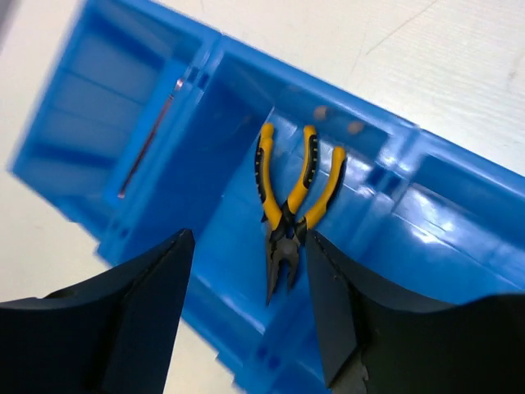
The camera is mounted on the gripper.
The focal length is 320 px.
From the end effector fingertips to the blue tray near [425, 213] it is 193 millimetres.
